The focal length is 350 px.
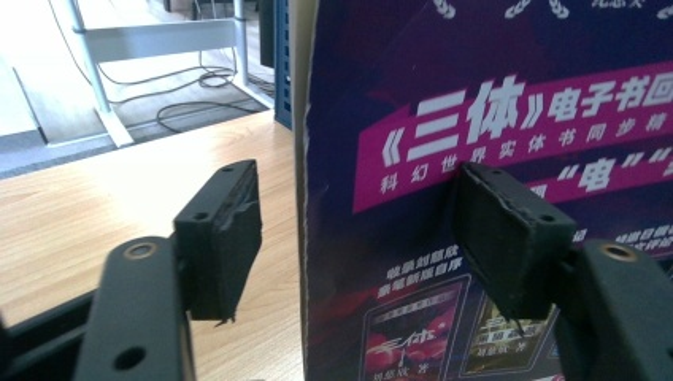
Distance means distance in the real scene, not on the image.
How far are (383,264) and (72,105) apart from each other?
203.4 centimetres

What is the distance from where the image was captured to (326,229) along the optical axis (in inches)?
4.12

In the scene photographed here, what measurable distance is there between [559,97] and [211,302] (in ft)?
0.390

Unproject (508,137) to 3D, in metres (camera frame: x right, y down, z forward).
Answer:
(0.056, -0.017, 0.112)

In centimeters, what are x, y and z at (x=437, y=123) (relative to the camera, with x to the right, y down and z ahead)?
(3.0, -2.0, 10.3)

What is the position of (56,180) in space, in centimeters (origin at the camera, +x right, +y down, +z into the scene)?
(-27.8, -1.0, 33.9)

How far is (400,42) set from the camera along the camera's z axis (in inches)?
3.52

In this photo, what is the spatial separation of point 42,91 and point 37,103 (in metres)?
0.153

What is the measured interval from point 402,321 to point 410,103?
0.084 m

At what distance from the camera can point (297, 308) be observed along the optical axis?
25.7 cm

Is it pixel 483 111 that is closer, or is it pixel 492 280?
pixel 492 280

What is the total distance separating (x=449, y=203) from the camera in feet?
0.350

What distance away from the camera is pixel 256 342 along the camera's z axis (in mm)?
233

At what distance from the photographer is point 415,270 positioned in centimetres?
12.4

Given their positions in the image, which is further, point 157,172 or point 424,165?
point 157,172

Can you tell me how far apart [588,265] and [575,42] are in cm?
7.5

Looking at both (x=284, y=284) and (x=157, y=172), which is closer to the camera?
(x=284, y=284)

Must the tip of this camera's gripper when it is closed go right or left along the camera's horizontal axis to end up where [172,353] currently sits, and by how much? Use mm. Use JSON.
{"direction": "left", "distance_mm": 28}

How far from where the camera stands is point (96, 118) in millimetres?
1568

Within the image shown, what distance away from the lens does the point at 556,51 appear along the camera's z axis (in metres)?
0.103

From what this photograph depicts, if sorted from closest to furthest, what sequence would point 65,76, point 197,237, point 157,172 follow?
1. point 197,237
2. point 157,172
3. point 65,76

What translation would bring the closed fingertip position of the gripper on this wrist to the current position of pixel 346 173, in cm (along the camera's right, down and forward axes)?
(-0.2, 0.0, -0.8)

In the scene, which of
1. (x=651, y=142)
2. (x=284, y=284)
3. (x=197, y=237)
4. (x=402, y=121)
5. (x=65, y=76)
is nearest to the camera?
(x=197, y=237)

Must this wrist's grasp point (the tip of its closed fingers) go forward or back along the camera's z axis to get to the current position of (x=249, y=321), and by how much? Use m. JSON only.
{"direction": "forward", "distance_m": 0.137}

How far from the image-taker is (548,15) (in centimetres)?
9.7

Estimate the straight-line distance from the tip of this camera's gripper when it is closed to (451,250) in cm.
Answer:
4.8
